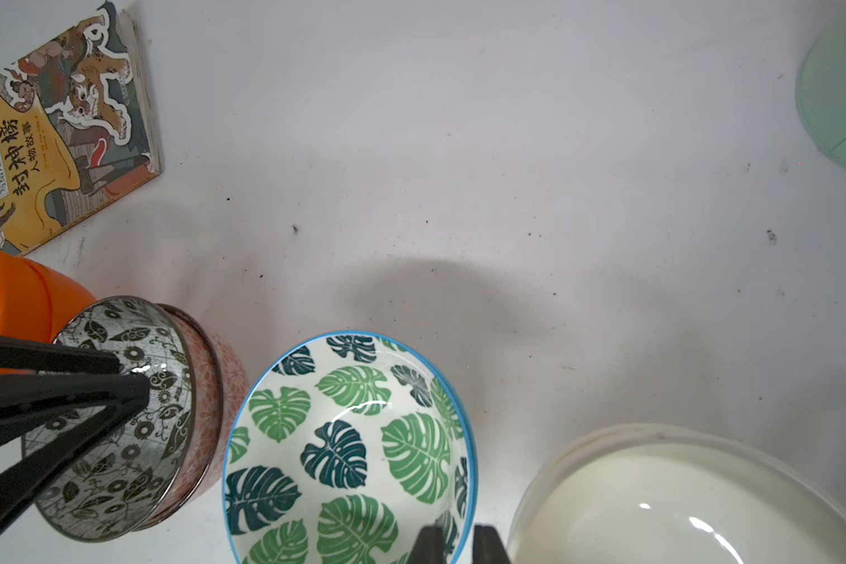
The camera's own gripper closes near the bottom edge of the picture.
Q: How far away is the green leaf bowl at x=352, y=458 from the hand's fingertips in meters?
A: 0.132 m
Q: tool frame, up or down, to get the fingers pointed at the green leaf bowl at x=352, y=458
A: down
